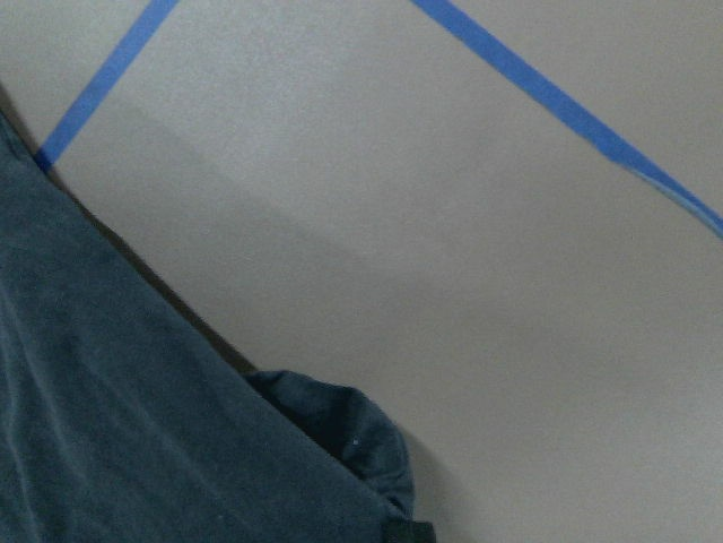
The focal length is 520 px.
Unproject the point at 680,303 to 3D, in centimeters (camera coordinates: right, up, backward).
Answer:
(12.8, -1.4, -21.0)

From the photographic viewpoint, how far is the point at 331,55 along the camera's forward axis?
0.731 feet

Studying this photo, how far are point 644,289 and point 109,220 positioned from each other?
229 millimetres

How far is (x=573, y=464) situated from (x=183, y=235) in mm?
190

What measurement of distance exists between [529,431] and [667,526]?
0.217 feet

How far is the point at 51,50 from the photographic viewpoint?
0.23 meters

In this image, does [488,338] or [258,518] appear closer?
[258,518]

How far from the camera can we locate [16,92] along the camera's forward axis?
0.23 meters

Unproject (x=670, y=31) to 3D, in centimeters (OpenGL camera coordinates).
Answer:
(12.4, 9.6, -21.0)

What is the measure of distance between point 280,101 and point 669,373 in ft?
0.64

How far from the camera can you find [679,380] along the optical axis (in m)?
0.21

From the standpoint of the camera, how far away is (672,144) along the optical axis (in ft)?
0.69

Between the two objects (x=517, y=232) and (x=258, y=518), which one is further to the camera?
(x=517, y=232)

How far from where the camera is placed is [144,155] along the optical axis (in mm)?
230

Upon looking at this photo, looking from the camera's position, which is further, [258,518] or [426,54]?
[426,54]

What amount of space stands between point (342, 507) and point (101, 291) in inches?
5.12

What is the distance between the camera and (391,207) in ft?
0.72

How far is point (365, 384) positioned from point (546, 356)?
0.248 feet

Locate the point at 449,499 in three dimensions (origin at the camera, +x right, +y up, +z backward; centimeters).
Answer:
(3.6, -9.6, -21.8)

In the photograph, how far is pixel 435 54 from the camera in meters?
0.22

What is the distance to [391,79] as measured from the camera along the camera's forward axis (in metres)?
0.22
